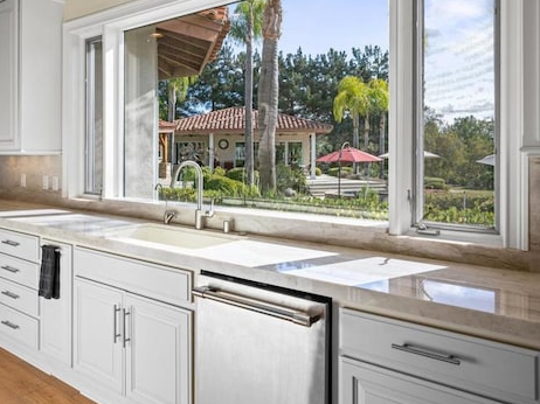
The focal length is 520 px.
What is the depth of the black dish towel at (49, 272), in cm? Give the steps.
Edges: (50, 244), (49, 299)
Actual size ≈ 29.9 cm
Size in the image = √((50 − 49)² + (299 − 244)²) = 55 px
Depth = focal length × actual size ÷ size in the image = 520 × 29.9 ÷ 55 = 282.7 cm
